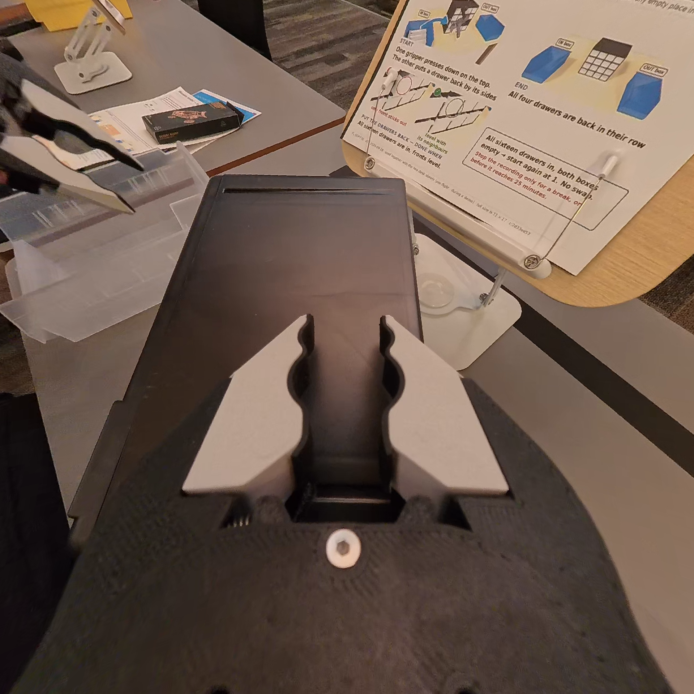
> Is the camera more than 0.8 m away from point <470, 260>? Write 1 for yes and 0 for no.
0
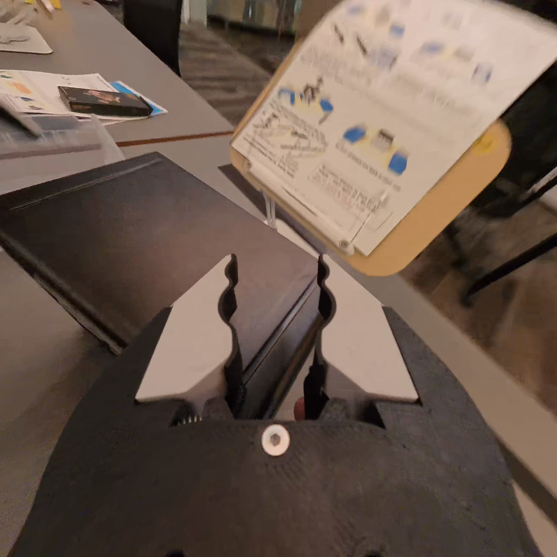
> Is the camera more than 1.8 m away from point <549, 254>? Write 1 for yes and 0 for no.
1
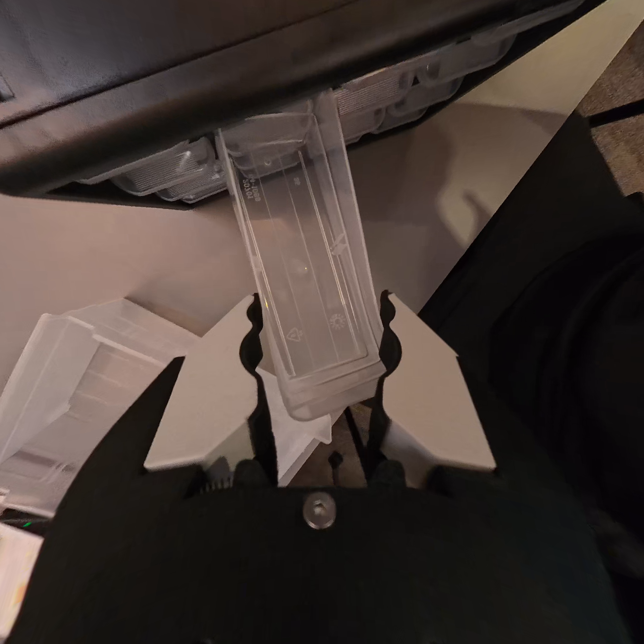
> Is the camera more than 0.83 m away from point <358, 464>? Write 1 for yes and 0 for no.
1
